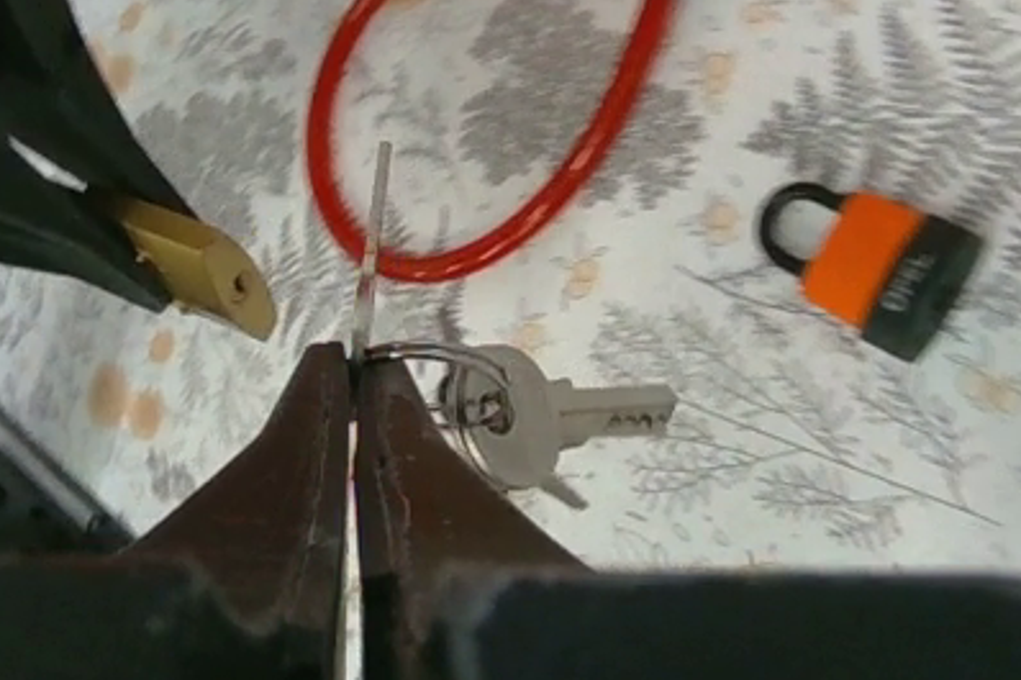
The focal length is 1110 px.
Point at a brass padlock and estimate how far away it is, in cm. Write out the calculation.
Pixel: (201, 273)
Edge pixels: (124, 230), (273, 305)
Apparent size = √((273 − 124)² + (305 − 230)²) = 167 px
Actual size ≈ 4.8 cm
Depth = focal length × actual size / apparent size = 1110 × 4.8 / 167 = 31.9 cm
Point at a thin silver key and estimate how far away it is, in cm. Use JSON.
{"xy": [370, 242], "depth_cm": 51.7}
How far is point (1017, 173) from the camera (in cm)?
35.4
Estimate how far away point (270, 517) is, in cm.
8.7
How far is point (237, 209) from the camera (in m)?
0.609
